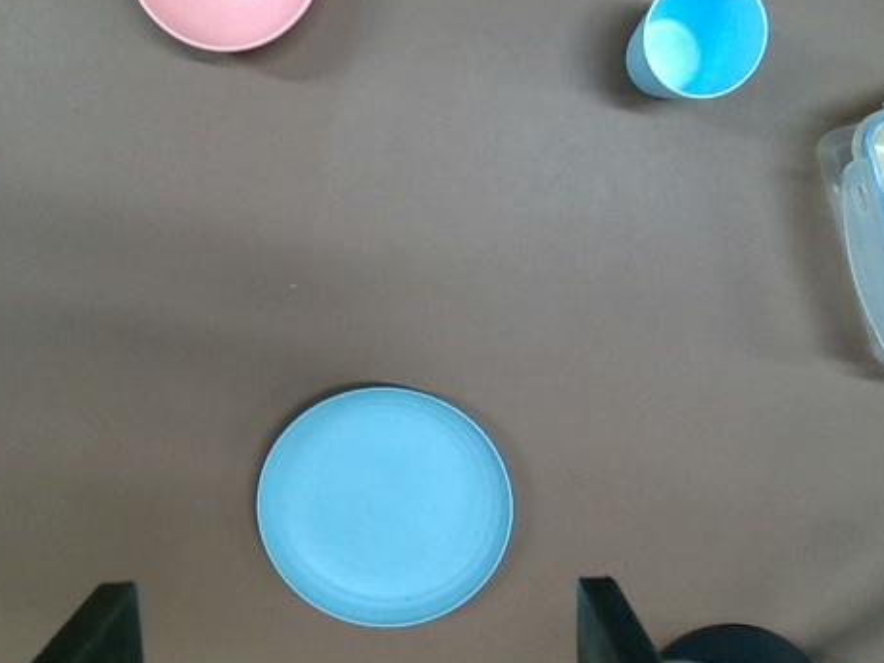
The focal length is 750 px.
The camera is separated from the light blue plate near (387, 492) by 60.1 centimeters.
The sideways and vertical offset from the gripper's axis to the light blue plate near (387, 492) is 0.4 centimeters left and 13.1 centimeters down.
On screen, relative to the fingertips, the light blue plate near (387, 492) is higher.
